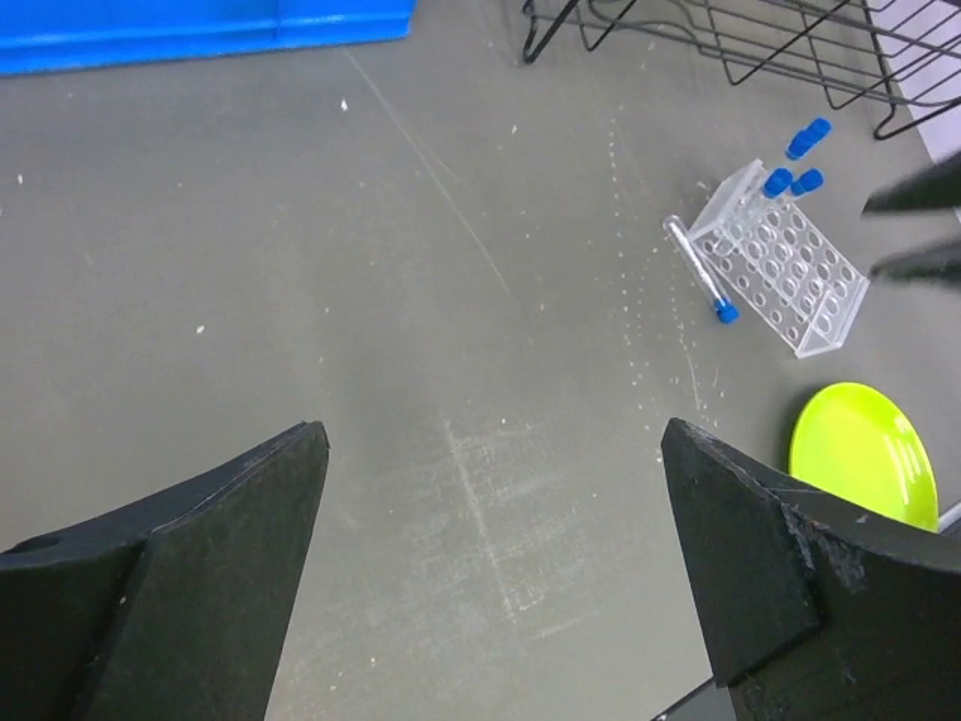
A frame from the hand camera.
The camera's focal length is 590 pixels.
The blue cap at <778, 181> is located 300 mm from the end effector's fingertips.
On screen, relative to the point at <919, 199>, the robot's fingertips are lower.
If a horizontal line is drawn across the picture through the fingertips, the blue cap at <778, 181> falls above it.
